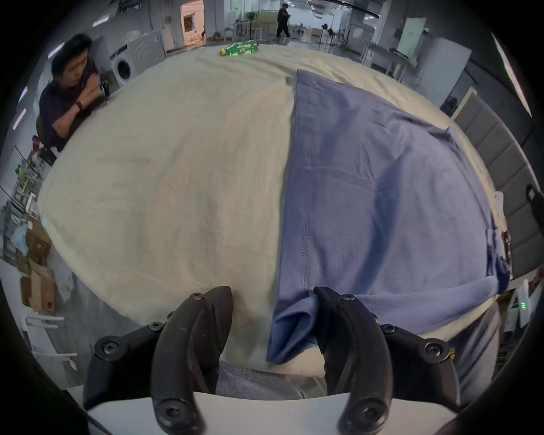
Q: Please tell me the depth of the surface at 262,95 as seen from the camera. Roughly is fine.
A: Maybe 0.20 meters.
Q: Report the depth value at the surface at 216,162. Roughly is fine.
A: Roughly 0.14 meters.
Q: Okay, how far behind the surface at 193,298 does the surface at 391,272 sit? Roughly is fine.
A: Just about 0.07 meters.
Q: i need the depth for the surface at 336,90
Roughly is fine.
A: It's 0.23 meters away.
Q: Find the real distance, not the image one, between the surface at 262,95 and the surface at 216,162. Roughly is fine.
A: About 0.15 meters apart.
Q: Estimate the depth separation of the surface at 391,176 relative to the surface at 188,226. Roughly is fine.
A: Just about 0.05 meters.
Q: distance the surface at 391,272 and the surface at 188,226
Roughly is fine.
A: 0.22 meters or so.
